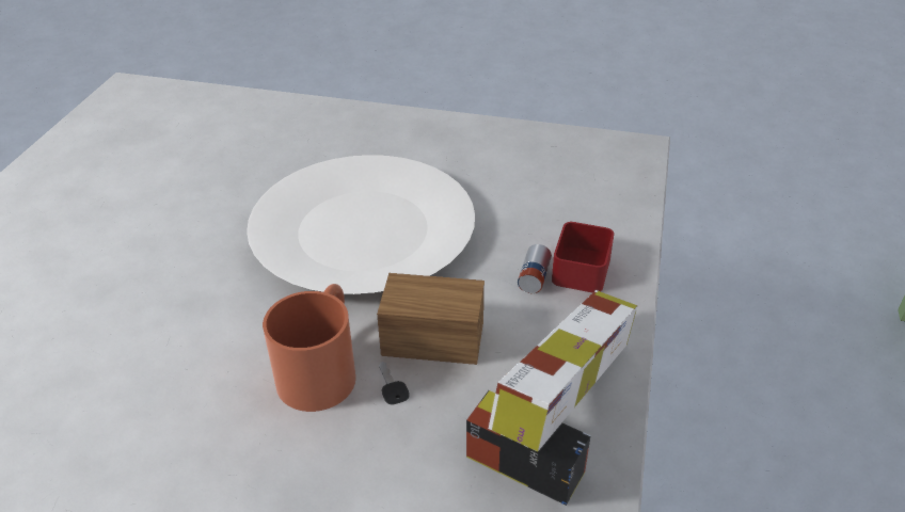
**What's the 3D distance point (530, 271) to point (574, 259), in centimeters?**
about 7.3 cm

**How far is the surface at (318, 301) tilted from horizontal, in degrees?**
about 90°

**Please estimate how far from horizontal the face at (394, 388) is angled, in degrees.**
about 0°

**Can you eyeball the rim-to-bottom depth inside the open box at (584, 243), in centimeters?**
about 3.3 cm

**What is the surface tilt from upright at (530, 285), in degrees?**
about 0°

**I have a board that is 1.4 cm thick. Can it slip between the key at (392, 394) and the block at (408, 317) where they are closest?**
no

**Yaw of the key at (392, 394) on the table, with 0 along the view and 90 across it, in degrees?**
about 21°

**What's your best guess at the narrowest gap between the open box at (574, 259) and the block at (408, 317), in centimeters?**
about 9.3 cm

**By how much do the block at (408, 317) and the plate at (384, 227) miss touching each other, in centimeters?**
about 1.4 cm

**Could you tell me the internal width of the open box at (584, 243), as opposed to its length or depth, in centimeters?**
about 4.9 cm

